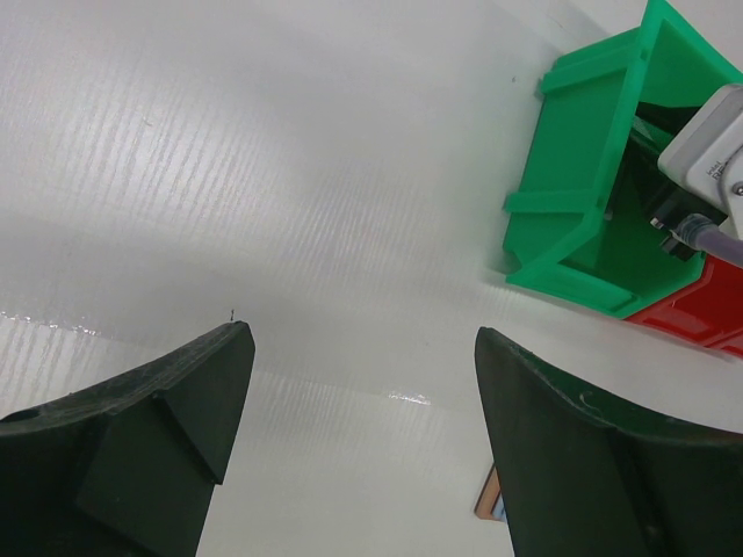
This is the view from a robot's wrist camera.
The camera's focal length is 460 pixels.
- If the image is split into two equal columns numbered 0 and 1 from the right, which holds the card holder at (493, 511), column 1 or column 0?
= column 0
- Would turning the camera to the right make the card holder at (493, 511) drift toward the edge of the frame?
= no
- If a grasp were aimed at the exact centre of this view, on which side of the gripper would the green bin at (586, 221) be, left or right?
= right
